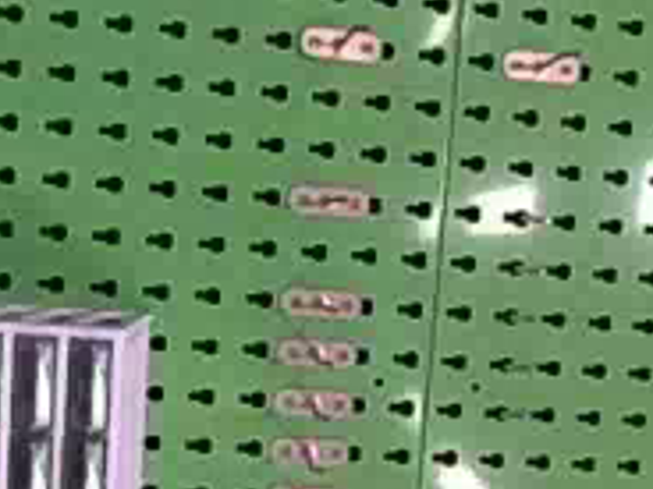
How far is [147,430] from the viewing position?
738 millimetres

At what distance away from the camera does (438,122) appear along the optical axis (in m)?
0.761

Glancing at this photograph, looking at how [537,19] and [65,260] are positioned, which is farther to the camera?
[537,19]

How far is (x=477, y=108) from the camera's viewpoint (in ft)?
2.515

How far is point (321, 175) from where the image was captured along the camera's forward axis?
75.2 cm

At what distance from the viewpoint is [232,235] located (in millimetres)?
744

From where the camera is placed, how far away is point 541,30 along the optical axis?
0.769 m

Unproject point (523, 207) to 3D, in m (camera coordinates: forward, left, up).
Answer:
(0.768, -0.197, 0.036)

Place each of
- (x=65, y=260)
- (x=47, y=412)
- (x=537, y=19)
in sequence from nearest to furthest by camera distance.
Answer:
(x=47, y=412)
(x=65, y=260)
(x=537, y=19)

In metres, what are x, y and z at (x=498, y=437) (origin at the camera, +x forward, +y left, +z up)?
(0.769, -0.177, -0.198)

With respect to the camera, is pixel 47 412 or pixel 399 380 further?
pixel 399 380

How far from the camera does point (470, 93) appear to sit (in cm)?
76.4

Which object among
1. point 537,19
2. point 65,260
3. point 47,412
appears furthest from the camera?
point 537,19

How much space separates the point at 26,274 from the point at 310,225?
274mm

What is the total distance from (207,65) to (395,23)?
0.606 feet

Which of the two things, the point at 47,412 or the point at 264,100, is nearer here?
the point at 47,412

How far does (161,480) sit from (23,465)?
0.181 meters

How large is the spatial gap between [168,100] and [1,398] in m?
0.317

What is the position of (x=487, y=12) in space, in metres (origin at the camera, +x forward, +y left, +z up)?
(0.790, -0.163, 0.232)

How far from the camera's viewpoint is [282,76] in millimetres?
748

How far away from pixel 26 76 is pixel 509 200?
47.5 cm

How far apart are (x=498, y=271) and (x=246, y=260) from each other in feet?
0.822

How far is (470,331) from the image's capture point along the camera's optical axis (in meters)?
0.765
